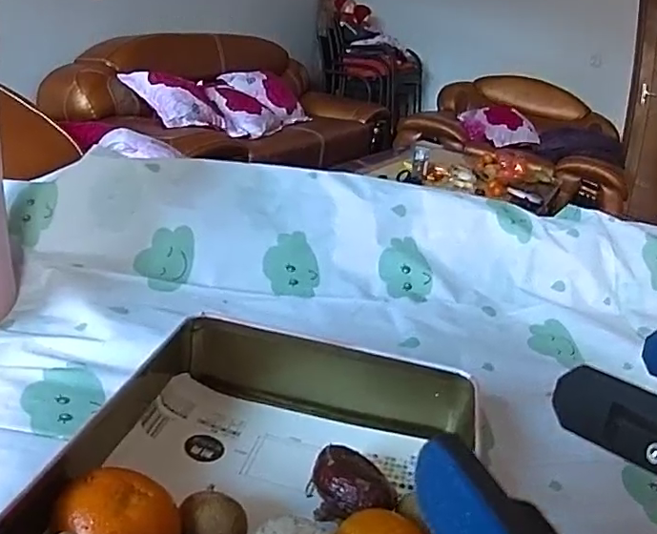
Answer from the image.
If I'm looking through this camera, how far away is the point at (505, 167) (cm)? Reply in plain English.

Looking through the camera, the point at (505, 167) is about 231.4 centimetres away.

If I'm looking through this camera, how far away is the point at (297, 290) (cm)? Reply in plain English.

Looking through the camera, the point at (297, 290) is about 43.6 centimetres away.

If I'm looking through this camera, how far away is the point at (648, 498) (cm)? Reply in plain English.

Looking through the camera, the point at (648, 498) is about 27.2 centimetres away.

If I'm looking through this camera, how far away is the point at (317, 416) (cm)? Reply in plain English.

Looking through the camera, the point at (317, 416) is about 30.1 centimetres away.

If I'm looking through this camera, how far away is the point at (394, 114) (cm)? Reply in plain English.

Looking through the camera, the point at (394, 114) is about 418.1 centimetres away.

